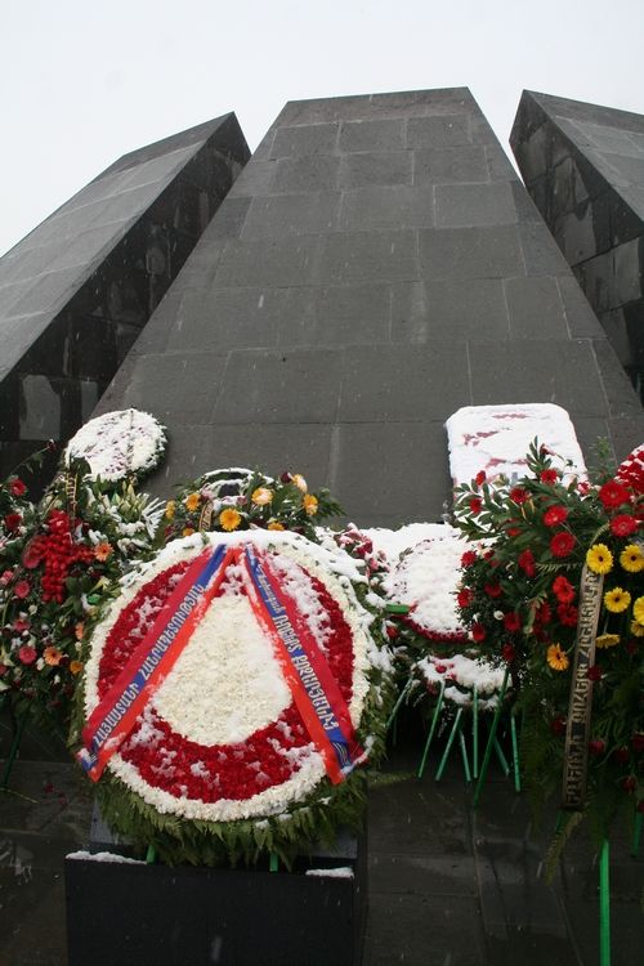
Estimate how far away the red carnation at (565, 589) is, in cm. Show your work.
Endpoints: (563, 575), (563, 603)
True size ≈ 7.0 cm
Apparent size = 603 - 575 = 28 px
Focal length ≈ 870 px
Distance from the camera = focal length · true size / apparent size = 870 · 7.0 / 28 = 217.5 cm
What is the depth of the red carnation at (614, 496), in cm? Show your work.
Endpoints: (598, 495), (630, 495)
True size ≈ 8.1 cm
Apparent size = 630 - 598 = 32 px
Distance from the camera = focal length · true size / apparent size = 870 · 8.1 / 32 = 220.2 cm
